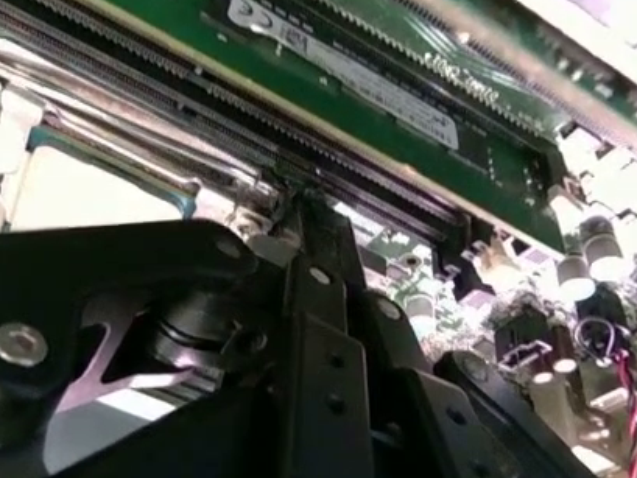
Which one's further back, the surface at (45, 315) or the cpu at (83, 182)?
cpu at (83, 182)
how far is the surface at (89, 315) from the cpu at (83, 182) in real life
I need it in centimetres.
7.1
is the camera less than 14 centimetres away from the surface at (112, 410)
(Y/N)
N
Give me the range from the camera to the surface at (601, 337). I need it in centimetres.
16.3
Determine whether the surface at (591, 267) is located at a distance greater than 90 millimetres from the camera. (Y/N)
Y
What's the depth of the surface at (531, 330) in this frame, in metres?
0.175
